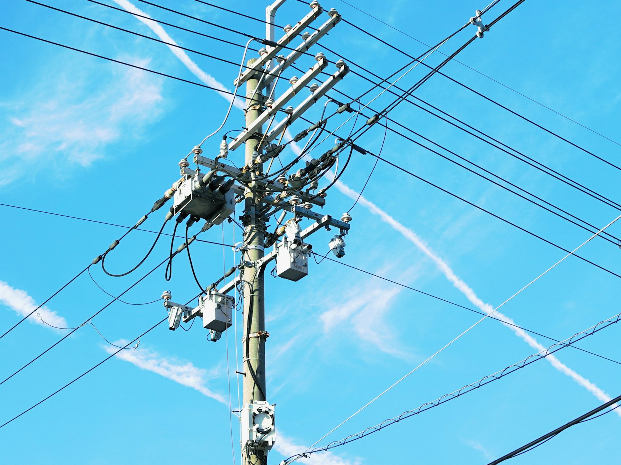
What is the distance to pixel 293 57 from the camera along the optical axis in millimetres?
18465

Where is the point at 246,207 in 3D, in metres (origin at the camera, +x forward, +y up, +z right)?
(18.25, 0.38, -0.95)

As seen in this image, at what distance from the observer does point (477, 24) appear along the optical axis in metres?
13.8

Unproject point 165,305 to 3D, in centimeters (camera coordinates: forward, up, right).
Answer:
(1835, -110, -218)

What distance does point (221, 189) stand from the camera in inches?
707

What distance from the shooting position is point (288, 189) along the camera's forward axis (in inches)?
713

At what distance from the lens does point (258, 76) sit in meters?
19.2

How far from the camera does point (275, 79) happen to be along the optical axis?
19003 mm

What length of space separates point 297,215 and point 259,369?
2334 mm

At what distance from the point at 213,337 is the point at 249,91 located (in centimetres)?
393

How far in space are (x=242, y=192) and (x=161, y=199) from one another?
1242 millimetres

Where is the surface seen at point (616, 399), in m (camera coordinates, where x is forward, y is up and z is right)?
(13.70, -1.84, 3.37)

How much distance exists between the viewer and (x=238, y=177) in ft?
59.3

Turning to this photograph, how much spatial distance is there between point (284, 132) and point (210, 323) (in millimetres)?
3078

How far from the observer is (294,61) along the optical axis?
1853 cm

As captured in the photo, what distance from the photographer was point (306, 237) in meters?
18.1
